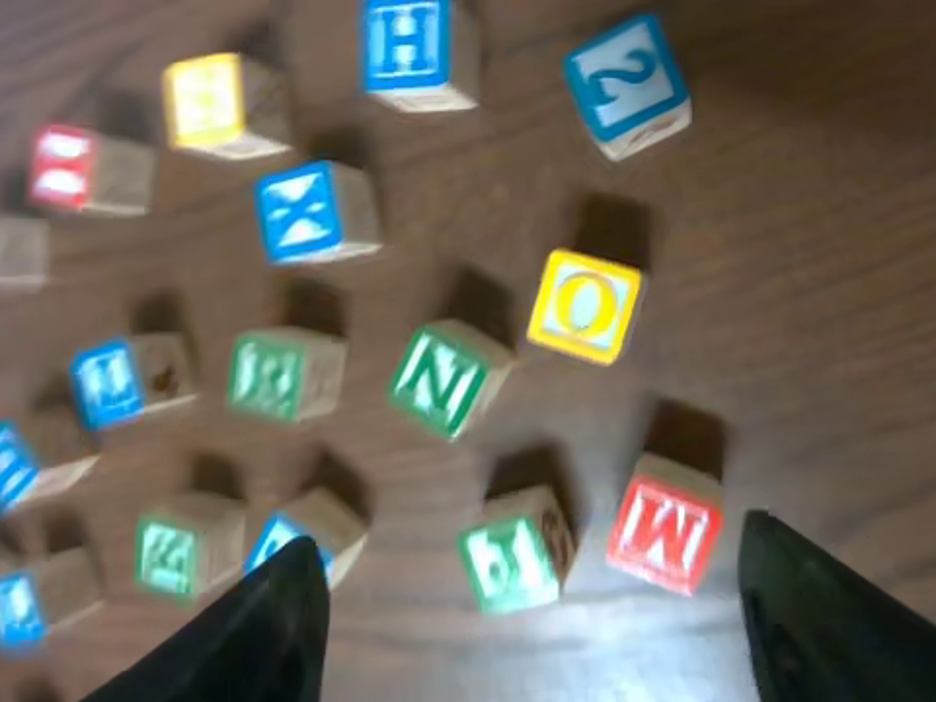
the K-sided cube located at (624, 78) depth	188 mm
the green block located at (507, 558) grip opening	30 mm
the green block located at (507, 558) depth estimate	215 mm
